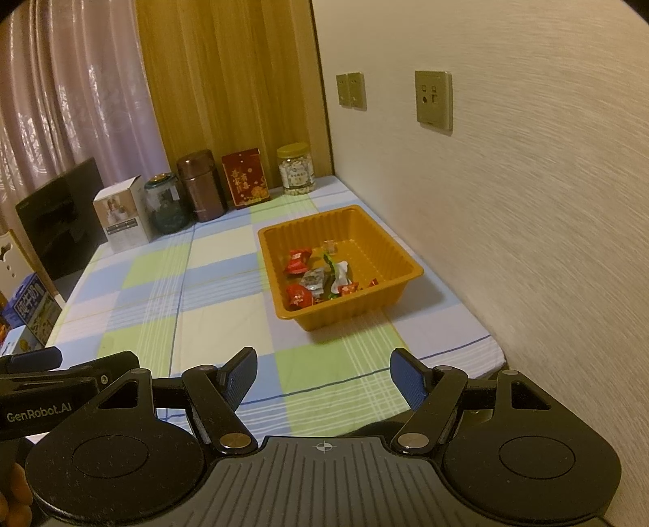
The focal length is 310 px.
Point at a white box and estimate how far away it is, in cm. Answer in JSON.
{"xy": [120, 207], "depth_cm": 68.7}
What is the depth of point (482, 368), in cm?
34.4
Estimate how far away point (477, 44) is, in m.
0.230
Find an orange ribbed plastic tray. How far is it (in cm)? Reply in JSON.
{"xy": [372, 255], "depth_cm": 54.5}
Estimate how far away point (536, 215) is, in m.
0.256
